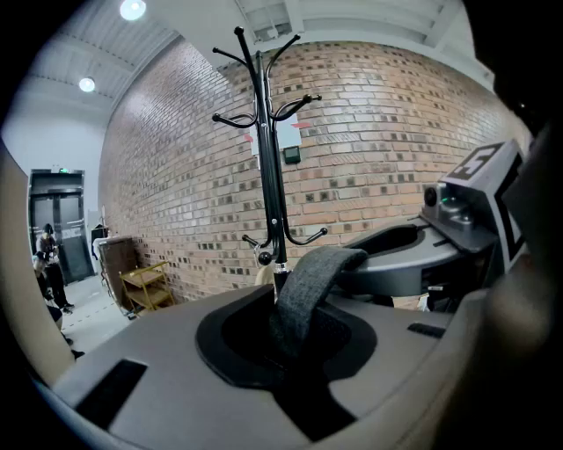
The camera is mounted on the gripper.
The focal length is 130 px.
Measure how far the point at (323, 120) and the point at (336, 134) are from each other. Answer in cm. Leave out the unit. 11.1
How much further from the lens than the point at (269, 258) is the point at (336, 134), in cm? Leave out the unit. 40.1
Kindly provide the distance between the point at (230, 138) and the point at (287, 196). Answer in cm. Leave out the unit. 53.5
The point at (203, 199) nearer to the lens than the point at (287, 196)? nope
